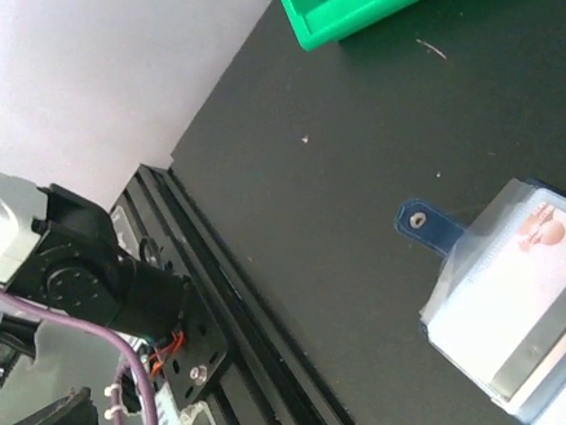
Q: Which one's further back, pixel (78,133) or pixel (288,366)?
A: pixel (78,133)
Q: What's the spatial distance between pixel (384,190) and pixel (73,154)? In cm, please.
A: 48.4
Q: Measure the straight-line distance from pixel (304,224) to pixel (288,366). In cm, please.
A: 11.2
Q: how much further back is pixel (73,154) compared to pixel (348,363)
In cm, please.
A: 38.0
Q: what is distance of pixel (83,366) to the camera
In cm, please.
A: 57.2
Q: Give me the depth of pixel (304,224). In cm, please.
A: 39.7
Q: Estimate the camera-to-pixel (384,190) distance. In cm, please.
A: 34.7
